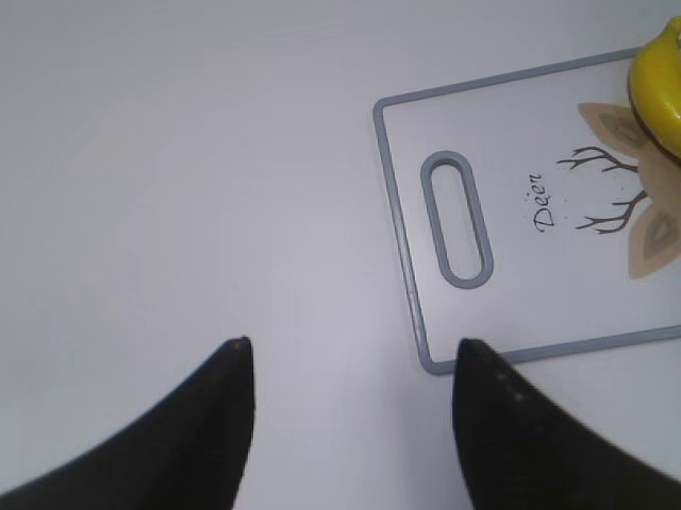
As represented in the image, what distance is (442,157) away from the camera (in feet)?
1.35

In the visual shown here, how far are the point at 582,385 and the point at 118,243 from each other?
37.4 centimetres

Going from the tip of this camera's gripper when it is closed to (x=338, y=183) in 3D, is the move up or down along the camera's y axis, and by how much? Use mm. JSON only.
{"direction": "up", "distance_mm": 78}

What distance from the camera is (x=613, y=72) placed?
1.358 ft

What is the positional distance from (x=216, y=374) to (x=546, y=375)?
13.07 inches

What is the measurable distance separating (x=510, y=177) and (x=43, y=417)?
1.332 ft

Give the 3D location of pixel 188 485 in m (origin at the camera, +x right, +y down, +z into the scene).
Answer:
(-0.023, 0.036, 0.077)

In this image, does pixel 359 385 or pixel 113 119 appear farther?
pixel 113 119

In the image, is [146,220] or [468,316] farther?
[146,220]

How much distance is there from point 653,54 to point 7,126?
0.54 metres

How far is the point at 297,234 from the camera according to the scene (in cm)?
41.9

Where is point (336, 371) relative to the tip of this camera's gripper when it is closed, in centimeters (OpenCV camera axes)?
(-0.7, 6.7, 27.2)

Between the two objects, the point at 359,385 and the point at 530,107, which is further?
the point at 530,107

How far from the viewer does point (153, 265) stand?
0.43 meters

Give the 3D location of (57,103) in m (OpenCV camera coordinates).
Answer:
(-0.256, -0.122, 0.472)

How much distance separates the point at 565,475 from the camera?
0.224ft

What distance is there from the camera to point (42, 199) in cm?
45.2

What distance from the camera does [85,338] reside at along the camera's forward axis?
41.9cm

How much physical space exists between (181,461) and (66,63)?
19.88 inches

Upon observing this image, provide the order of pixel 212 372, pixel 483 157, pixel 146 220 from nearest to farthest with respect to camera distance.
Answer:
pixel 212 372 → pixel 483 157 → pixel 146 220

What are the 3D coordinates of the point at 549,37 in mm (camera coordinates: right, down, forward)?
(169, -166, 431)

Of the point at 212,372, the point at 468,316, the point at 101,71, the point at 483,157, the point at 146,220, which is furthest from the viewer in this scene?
the point at 101,71

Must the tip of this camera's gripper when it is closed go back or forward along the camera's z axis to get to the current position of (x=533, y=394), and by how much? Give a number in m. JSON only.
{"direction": "back", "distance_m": 0.028}

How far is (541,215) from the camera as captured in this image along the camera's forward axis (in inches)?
15.54

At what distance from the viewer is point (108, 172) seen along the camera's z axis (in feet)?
1.48

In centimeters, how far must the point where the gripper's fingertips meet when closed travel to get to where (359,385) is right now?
27.8

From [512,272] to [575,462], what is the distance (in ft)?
1.08
